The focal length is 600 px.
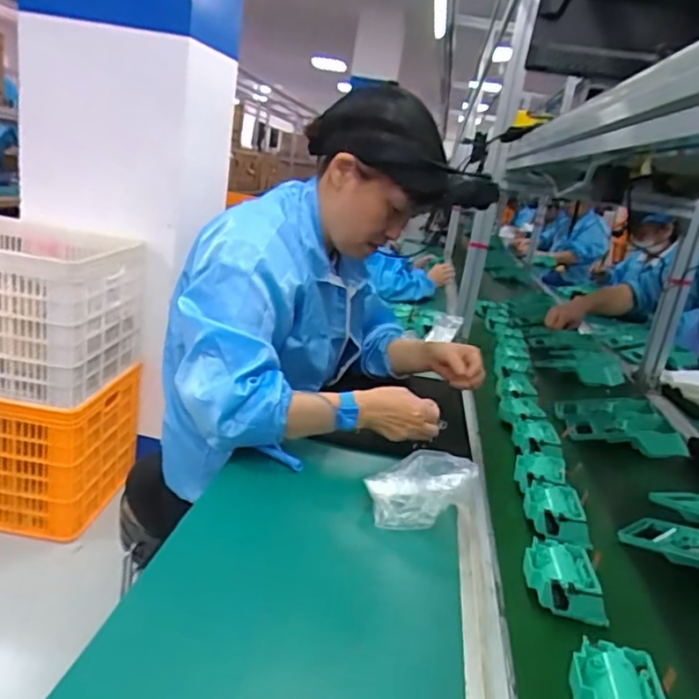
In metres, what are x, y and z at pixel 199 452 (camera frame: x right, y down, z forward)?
(-0.227, 0.155, 0.899)

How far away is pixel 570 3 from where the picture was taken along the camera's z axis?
0.91 m

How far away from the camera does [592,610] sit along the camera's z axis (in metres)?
0.58

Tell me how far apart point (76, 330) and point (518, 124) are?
1151 mm

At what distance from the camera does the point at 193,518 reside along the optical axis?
0.71 m

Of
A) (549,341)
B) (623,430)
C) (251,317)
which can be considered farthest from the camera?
(549,341)

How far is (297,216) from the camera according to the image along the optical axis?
0.90 m

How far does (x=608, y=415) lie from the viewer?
1.12 meters

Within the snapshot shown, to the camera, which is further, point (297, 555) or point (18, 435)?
point (18, 435)

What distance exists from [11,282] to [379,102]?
1.07 meters

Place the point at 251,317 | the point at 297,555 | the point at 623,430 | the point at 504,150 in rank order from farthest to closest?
the point at 504,150
the point at 623,430
the point at 251,317
the point at 297,555

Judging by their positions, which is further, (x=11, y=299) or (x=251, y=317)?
(x=11, y=299)

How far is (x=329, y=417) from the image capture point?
78.5cm

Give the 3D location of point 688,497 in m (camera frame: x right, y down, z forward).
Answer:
(0.490, 0.214, 0.860)

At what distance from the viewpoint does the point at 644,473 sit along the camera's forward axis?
1011 mm

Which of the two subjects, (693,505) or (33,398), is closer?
(693,505)

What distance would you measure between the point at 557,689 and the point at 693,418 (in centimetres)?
103.3

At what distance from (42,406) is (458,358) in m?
1.12

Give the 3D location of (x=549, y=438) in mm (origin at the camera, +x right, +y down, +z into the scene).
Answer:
(316, 141, 939)

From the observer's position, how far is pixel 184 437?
0.91 m

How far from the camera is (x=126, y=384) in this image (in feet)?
6.16

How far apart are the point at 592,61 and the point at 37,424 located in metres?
1.50

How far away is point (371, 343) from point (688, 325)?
4.697 feet
